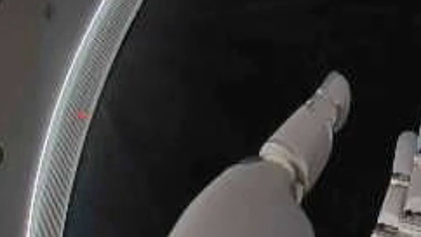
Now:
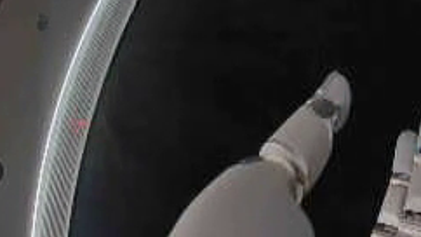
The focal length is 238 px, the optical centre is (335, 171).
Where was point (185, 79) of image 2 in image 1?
[188, 82]
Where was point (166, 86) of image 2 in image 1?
[169, 87]
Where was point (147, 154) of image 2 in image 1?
[147, 154]
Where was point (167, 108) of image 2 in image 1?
[169, 111]
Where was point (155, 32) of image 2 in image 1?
[161, 31]
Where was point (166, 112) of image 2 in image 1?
[168, 114]
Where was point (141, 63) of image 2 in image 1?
[146, 61]
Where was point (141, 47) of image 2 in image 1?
[147, 45]
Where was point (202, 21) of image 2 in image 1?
[208, 26]
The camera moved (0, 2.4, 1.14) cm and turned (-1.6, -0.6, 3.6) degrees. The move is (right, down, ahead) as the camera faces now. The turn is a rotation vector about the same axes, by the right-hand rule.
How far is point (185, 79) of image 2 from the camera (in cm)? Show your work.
Same point in image 1: (188, 82)
Lens distortion: too large to triangulate
Depth by eye ≈ 81.9 cm
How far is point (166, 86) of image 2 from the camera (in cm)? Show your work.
Same point in image 1: (169, 87)
Lens distortion: too large to triangulate
Depth by eye ≈ 82.4 cm
